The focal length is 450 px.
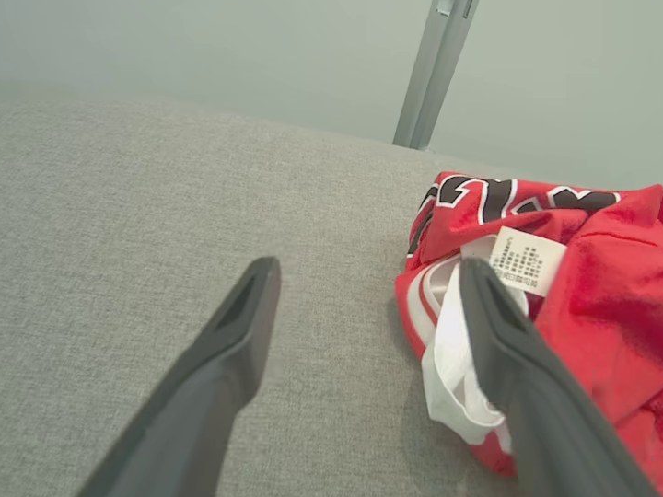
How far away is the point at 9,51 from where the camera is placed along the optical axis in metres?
0.669

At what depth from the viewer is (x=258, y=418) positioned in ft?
0.656

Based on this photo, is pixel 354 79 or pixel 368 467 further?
pixel 354 79

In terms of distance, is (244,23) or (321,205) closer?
(321,205)

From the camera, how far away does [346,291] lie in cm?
26.8

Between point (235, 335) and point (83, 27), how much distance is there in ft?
2.430

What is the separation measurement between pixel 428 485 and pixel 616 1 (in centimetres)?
76.1

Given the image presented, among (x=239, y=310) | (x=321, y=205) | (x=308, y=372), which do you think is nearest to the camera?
(x=239, y=310)

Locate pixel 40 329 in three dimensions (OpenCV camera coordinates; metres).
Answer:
(-0.134, 0.038, 0.211)

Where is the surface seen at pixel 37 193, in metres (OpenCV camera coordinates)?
(-0.182, -0.034, 0.283)

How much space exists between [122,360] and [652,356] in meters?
0.233

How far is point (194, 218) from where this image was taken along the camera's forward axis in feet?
0.959

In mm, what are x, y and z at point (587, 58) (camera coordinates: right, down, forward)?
(415, -310, 696)

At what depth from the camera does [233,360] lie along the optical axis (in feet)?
0.265

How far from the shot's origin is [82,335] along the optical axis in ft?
0.700

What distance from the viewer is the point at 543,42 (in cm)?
67.9

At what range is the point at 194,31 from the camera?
26.01 inches

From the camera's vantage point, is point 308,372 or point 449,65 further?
point 449,65

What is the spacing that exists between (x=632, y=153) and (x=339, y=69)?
0.576 meters

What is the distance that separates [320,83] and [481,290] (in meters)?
0.686

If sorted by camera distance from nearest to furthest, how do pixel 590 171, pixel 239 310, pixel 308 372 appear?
pixel 239 310
pixel 308 372
pixel 590 171

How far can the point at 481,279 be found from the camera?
0.097 meters

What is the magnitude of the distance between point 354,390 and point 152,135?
0.269m
